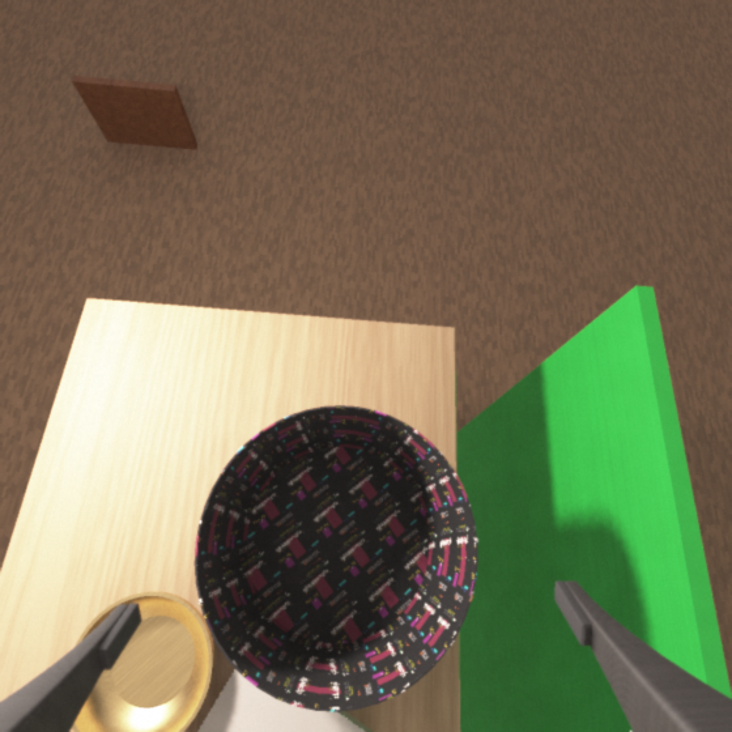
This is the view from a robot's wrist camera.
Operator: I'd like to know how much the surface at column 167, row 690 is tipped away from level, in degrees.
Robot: 0 deg.
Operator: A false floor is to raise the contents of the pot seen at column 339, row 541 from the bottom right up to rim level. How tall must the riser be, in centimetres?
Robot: 14.6 cm.
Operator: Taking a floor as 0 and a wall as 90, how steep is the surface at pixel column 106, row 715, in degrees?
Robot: 44 deg.
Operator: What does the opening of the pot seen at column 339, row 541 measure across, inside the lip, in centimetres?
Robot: 23.8 cm.
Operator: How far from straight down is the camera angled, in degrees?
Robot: 21 deg.
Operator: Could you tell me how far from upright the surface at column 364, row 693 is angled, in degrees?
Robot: 2 deg.
